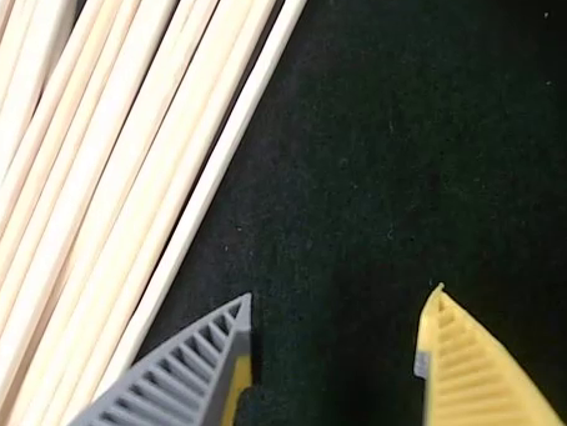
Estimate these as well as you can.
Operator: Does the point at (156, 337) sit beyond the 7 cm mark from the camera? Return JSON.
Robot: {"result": true}
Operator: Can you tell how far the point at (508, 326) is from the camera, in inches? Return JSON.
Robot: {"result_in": 5.5}
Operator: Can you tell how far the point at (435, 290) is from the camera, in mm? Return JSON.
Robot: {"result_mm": 145}
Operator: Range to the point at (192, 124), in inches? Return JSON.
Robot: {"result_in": 6.7}
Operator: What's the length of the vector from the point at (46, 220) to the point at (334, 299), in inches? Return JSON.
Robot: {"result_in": 3.6}
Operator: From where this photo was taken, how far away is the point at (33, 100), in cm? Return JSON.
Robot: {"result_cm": 18.3}
